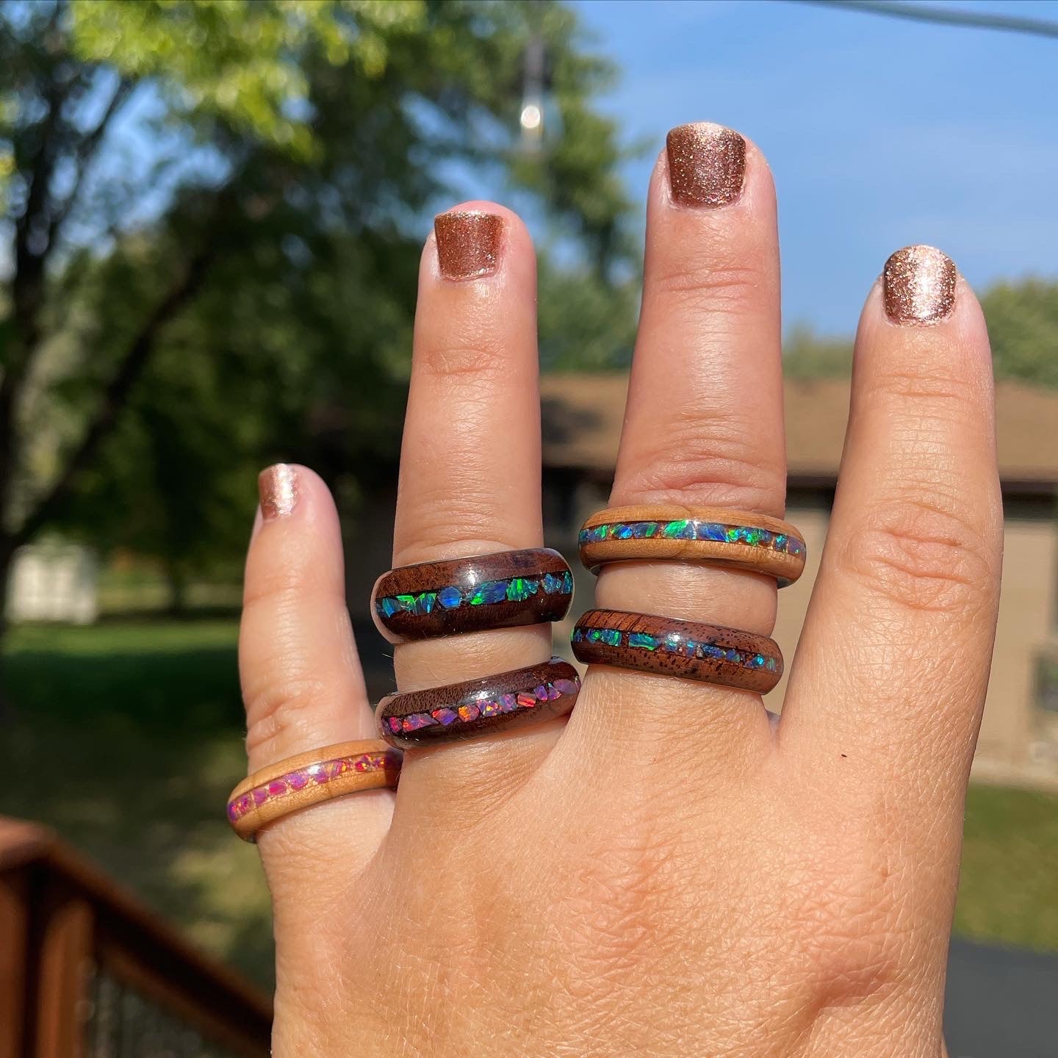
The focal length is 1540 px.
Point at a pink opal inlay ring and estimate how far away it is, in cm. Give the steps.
Location: (480, 706)
Edges: (380, 727), (579, 682)
Apparent size = √((579 − 380)² + (727 − 682)²) = 204 px
Actual size ≈ 2.3 cm
Distance = focal length × actual size / apparent size = 1540 × 2.3 / 204 = 17.4 cm
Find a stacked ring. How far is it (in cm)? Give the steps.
Location: (694, 540)
Edges: (580, 531), (804, 546)
Apparent size = √((804 − 580)² + (546 − 531)²) = 225 px
Actual size ≈ 2.5 cm
Distance = focal length × actual size / apparent size = 1540 × 2.5 / 225 = 17.1 cm
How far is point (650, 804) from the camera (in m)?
0.169
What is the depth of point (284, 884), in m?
0.193
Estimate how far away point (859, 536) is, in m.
0.178
